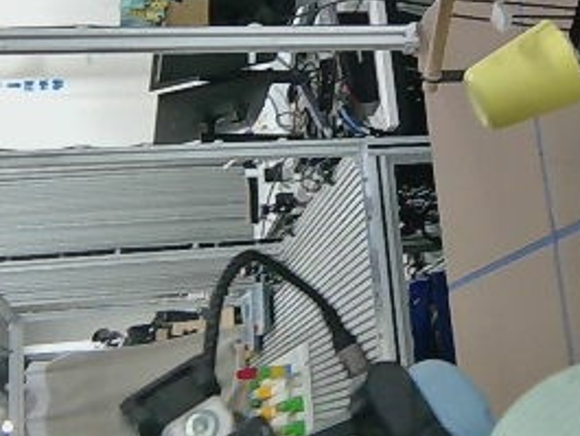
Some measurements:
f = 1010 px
Q: If I drew a straight line from the point at [320, 224] to the point at [375, 369], how long would it be? (Unit: metres) Roughly is fine. Digits only.
A: 2.3
Q: distance from camera to the point at [215, 406]? (Unit: metres) Roughly is fine. Digits only.
A: 0.4
Q: What's the as-the-crow-flies distance from the point at [502, 307] to the point at [250, 51]? (Unit: metres) Roughly is fine. Digits only.
A: 0.5
Q: distance camera the point at [502, 307]
(Unit: metres) Roughly is fine. Digits only.
A: 1.2
Q: Check whether the distance from the camera to the point at [300, 29] is below 2.6 metres.
A: yep
